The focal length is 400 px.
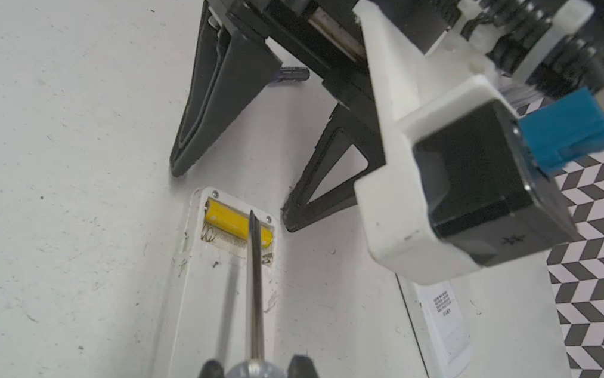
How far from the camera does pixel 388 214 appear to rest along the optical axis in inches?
4.77

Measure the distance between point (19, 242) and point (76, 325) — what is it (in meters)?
0.04

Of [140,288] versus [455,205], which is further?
[140,288]

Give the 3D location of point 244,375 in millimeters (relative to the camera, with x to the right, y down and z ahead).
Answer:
(-14, 39, 93)

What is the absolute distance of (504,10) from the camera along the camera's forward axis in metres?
0.11

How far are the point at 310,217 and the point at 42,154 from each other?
14.4 cm

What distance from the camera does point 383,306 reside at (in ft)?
1.02

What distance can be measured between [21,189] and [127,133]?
5.8 centimetres

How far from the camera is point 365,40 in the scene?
0.14m

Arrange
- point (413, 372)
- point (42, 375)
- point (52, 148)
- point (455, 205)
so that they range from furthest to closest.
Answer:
point (413, 372), point (52, 148), point (42, 375), point (455, 205)

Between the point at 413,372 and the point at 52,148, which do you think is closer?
the point at 52,148

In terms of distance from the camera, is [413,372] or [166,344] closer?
[166,344]

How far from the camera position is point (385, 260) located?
0.398 ft

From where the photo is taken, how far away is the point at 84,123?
17.7 centimetres

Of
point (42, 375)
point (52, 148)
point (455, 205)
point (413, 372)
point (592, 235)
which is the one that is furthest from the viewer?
point (592, 235)

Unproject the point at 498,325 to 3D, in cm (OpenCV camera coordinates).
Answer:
(18.8, 12.3, 44.4)

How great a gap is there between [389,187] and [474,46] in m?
0.05

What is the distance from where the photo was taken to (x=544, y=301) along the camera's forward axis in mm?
558

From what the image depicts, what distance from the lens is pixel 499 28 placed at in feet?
0.40

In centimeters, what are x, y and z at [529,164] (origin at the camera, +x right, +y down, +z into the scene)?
(5.4, -0.7, 10.9)

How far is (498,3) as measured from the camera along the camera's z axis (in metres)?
0.11

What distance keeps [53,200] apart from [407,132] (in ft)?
0.47

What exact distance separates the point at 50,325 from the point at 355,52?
156 millimetres
